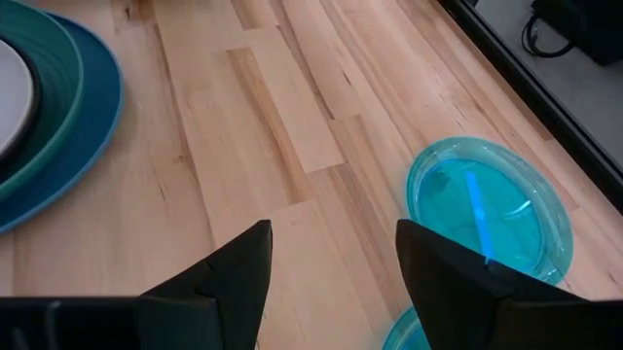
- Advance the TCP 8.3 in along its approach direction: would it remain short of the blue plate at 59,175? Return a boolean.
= False
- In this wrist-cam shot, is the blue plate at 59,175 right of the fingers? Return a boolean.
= False
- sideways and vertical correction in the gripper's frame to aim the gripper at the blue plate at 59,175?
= 7.9 in left; 1.1 in down
